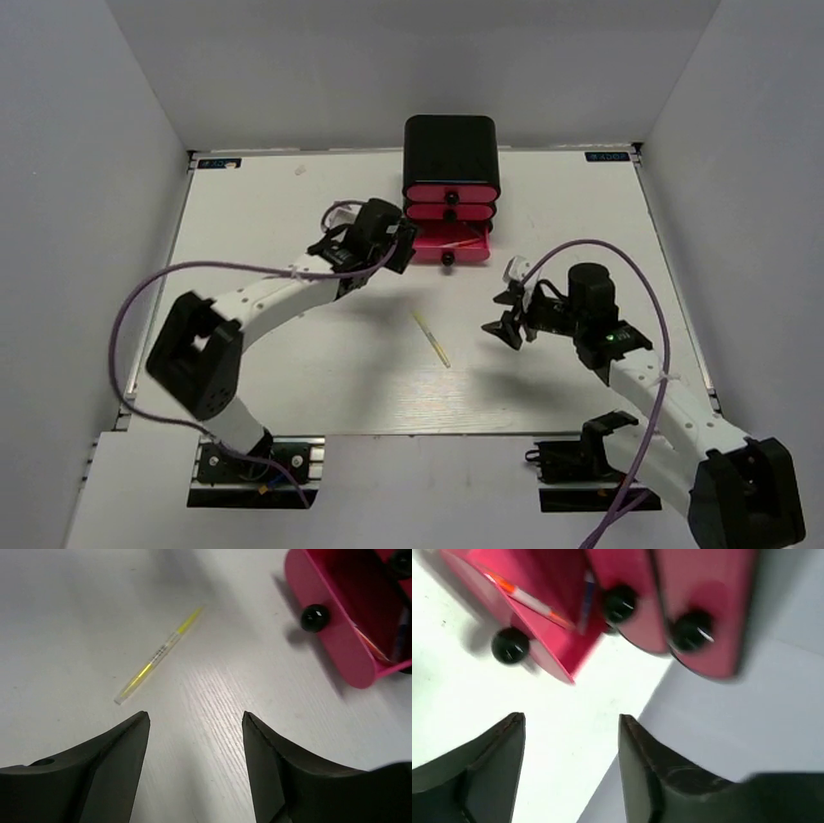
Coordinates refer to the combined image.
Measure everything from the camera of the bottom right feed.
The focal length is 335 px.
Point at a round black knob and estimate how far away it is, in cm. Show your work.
Position in the image: (691, 630)
Opposite edges: (689, 612), (693, 652)
Size in pixels = sqrt((693 - 689)**2 + (652 - 612)**2) = 40 px
Physical size ~ 2.7 cm
Distance from the camera = focal length * physical size / size in pixels = 335 * 2.7 / 40 = 22.6 cm
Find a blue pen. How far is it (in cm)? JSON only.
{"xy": [588, 601], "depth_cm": 34.2}
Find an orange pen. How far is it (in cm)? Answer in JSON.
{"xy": [526, 601], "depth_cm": 28.6}
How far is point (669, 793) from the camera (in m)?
0.064
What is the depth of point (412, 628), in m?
0.232
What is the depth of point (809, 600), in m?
0.549
